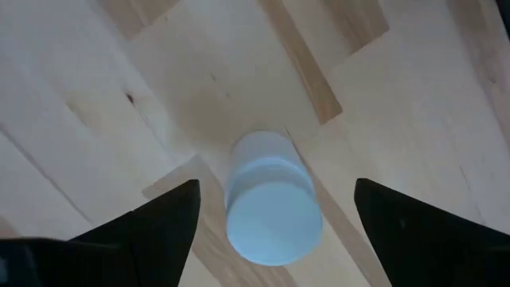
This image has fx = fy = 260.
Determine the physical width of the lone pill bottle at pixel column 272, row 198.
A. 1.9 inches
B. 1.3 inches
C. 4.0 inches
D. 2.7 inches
B. 1.3 inches
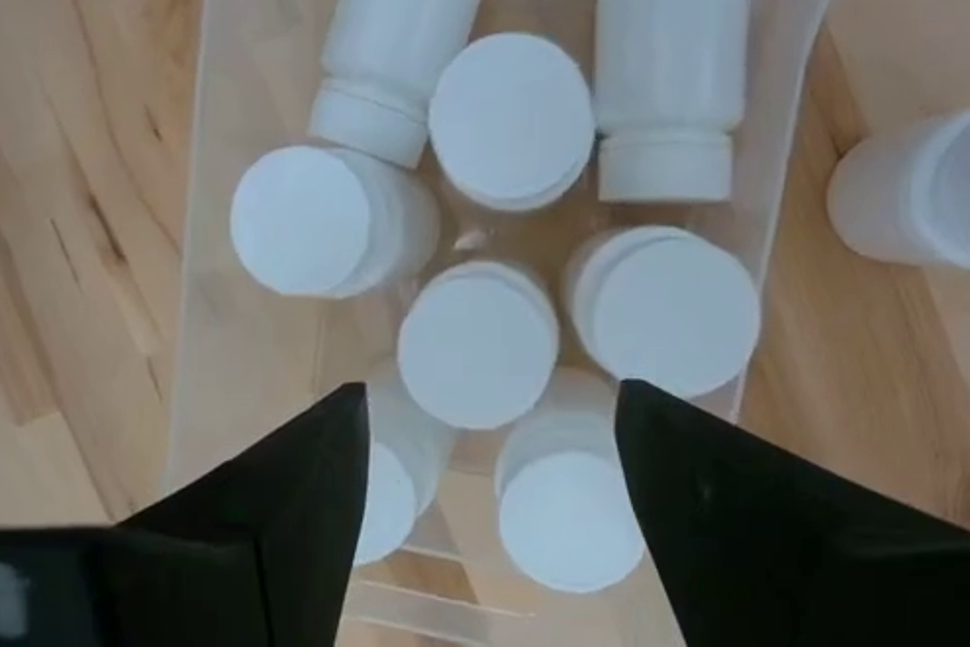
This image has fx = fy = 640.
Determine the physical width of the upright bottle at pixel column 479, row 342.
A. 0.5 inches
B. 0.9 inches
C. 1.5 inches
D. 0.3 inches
C. 1.5 inches
